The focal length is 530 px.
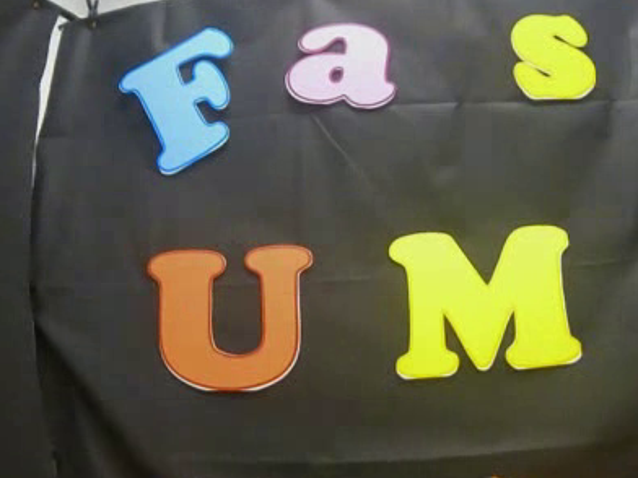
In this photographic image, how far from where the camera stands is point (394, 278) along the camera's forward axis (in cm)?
91.6

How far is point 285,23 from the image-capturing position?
1.05 meters

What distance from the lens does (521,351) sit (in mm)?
850

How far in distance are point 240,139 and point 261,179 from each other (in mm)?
108

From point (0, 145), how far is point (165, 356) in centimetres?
58.0

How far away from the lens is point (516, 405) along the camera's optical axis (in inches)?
32.30

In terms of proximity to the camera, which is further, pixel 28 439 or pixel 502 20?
pixel 502 20

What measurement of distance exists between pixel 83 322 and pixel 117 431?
0.800ft

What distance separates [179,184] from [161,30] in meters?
0.45

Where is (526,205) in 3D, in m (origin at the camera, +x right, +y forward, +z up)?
(0.388, 0.920, 0.075)

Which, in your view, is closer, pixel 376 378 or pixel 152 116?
pixel 376 378

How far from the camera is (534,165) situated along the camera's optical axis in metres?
0.93

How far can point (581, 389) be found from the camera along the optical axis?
80.5 centimetres

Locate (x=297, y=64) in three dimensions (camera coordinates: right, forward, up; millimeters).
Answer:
(-50, 1024, 412)

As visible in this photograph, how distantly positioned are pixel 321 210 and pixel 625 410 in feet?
2.32

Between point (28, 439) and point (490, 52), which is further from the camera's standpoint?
point (490, 52)

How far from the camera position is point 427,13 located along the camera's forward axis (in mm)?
1030

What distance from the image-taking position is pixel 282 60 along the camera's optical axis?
3.376 ft

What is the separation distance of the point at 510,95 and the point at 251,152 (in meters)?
0.53

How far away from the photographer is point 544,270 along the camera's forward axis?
0.89 m

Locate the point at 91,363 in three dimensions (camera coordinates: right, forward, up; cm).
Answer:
(-43.5, 89.5, -26.1)
